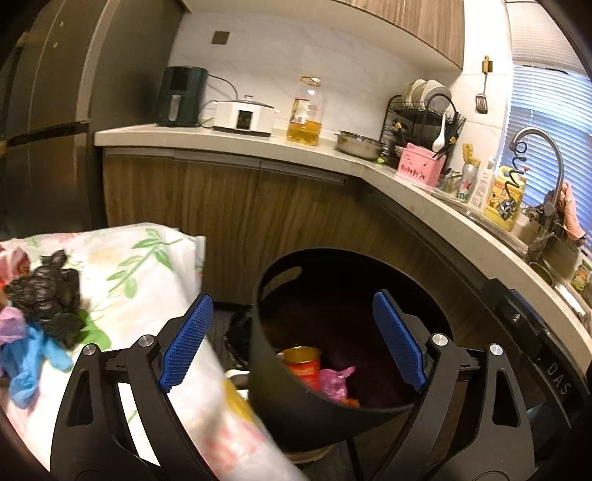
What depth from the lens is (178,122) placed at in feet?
2.62

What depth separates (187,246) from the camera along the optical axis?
15.64 inches

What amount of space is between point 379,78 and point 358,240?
3.411ft

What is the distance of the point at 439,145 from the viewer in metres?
0.78

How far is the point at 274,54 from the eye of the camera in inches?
36.29

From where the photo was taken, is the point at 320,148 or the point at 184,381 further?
the point at 320,148

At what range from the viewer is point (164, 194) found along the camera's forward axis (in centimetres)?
67.7

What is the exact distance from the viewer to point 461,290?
314 millimetres

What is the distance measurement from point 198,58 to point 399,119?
1.22 m

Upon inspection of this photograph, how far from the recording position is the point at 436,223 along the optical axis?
0.37m

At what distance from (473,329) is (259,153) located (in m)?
0.70

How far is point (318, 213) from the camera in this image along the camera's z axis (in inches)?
31.26

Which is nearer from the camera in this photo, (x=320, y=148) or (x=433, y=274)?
(x=433, y=274)

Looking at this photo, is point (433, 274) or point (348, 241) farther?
point (348, 241)

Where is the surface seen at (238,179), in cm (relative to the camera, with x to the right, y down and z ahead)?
(-17.7, -18.1, 69.8)

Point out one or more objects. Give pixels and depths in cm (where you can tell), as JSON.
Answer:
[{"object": "oil bottle", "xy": [305, 111], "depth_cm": 90.5}, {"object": "floral cloth", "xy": [141, 274], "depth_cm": 27.2}, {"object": "pink basket", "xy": [420, 167], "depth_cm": 65.5}, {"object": "black trash bin", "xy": [296, 400], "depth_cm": 13.3}, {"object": "blue glove", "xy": [30, 359]}, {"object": "white cooker", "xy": [244, 117], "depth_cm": 79.8}]

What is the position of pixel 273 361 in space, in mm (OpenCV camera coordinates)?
(-14, 88, 140)

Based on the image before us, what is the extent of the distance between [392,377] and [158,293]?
13.34 inches
